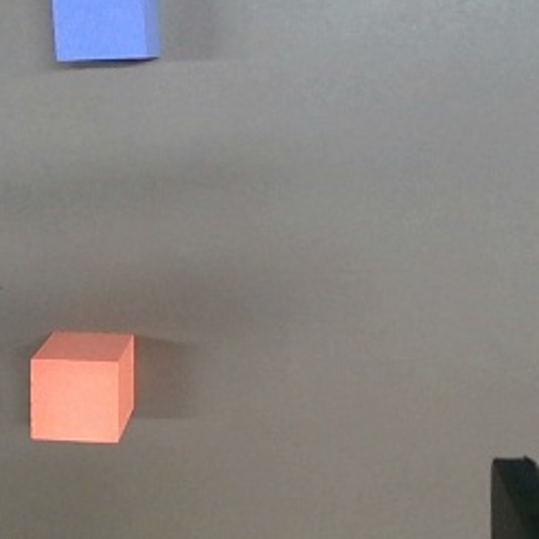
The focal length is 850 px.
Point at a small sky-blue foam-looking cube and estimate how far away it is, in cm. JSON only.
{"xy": [106, 5], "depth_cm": 55.1}
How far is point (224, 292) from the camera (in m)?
0.64
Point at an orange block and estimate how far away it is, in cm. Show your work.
Pixel: (82, 371)
Opposite edges: (80, 441), (83, 334)
Span in the image = √((83 − 80)² + (441 − 334)²) = 107 px
True span ≈ 7.7 cm
Distance = focal length × true span ÷ span in the image = 850 × 7.7 ÷ 107 = 61.2 cm
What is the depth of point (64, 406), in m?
0.59
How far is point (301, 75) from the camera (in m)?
0.61
